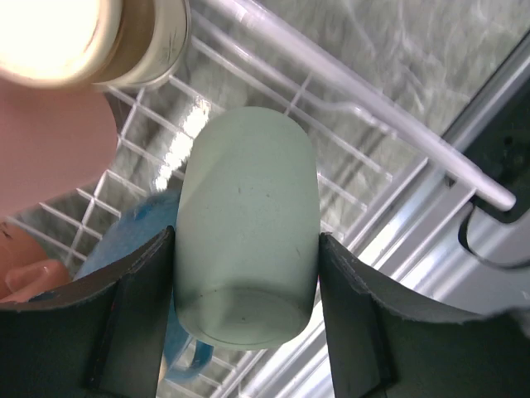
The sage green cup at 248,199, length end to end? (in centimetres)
10.8 cm
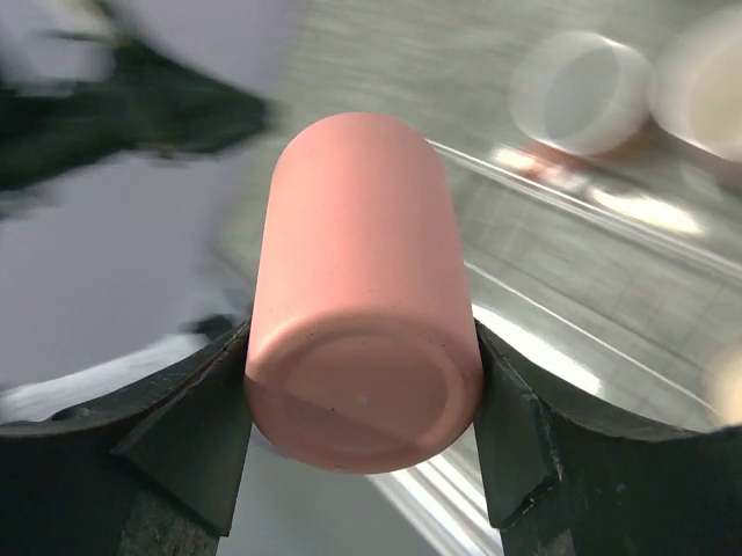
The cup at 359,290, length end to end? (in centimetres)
12.1 cm
